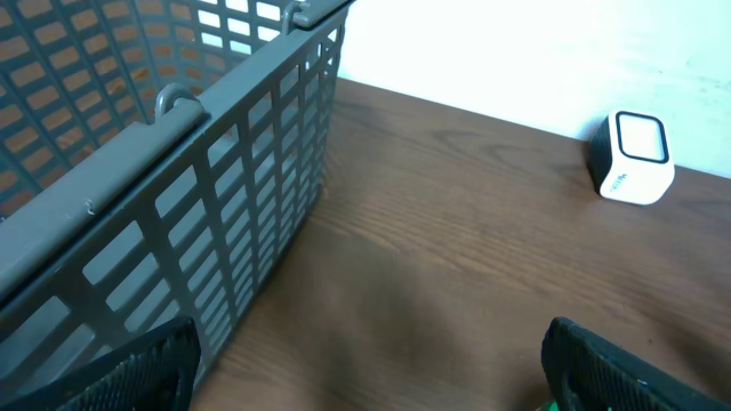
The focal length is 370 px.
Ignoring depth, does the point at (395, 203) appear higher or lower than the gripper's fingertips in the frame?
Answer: The point at (395, 203) is higher in the frame.
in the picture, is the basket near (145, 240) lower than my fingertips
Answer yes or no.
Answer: No.
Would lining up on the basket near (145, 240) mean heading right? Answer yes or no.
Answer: No.
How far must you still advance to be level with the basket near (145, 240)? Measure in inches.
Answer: Projected onto the approach axis, the distance from the fingertips to the basket near (145, 240) comes to 2.3in.
